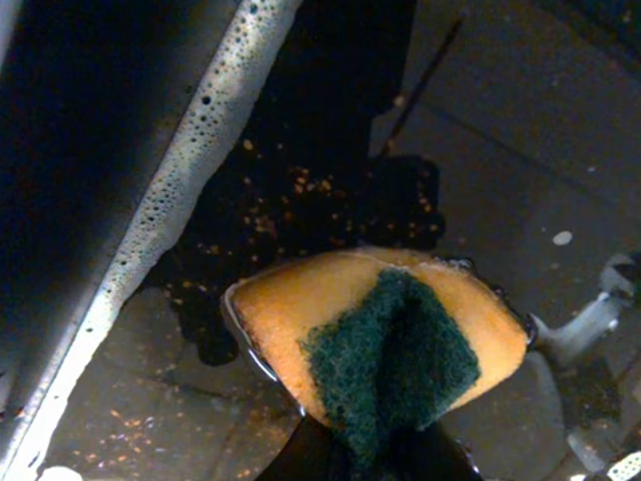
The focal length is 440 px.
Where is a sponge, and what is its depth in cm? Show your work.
Position in the image: (387, 338)
Opposite edges: (332, 253), (438, 416)
Size in the image = √((438 - 332)² + (416 - 253)²) = 194 px
Real size ≈ 3.4 cm
Depth = focal length × real size / size in the image = 440 × 3.4 / 194 = 7.7 cm
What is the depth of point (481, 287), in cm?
8.6
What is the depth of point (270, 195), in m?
0.074
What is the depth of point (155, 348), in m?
0.084
